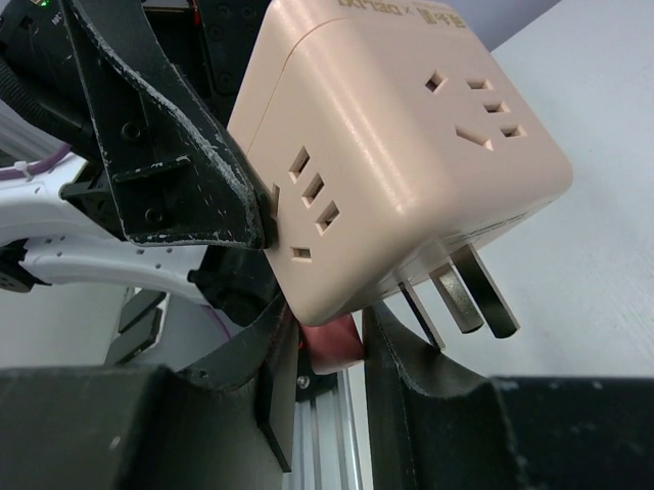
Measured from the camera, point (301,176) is 8.0 centimetres away.
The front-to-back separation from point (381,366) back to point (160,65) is 3.0 centimetres.
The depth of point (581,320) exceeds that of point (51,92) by 8.6 centimetres.
